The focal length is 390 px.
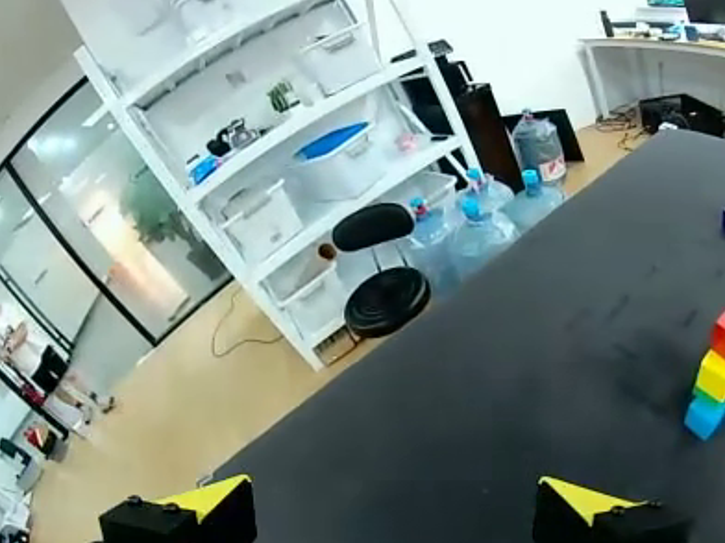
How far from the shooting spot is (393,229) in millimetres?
1352

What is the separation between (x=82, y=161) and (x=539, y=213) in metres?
3.032

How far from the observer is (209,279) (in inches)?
127.27

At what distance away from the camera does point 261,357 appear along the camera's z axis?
2.112 metres

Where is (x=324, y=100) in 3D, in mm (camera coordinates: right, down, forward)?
(-156, -683, 1437)

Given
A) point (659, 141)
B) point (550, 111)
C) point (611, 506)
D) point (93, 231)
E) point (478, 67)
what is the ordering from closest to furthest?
point (611, 506), point (659, 141), point (550, 111), point (478, 67), point (93, 231)

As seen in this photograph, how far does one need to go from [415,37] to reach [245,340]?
6.342ft

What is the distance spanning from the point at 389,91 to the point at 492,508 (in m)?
2.036

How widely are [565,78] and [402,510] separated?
289.4cm

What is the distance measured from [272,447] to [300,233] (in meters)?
1.159

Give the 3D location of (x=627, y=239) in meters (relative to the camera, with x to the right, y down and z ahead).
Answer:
(0.371, -0.062, 0.460)

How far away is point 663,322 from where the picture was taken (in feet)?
1.100

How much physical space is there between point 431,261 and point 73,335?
10.603 ft

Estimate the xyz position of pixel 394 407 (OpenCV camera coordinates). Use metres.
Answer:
(0.037, 0.159, 0.436)

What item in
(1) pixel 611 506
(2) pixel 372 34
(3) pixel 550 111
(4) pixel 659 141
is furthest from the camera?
(3) pixel 550 111

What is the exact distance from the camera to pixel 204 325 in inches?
113.10

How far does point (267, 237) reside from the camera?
1510 millimetres

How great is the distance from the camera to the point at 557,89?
2.285 m

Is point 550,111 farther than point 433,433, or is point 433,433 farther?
point 550,111

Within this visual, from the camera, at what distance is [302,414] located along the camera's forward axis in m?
0.499

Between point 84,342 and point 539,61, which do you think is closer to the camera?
point 539,61

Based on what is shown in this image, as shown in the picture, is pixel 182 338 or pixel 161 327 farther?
pixel 161 327

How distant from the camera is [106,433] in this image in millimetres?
2448
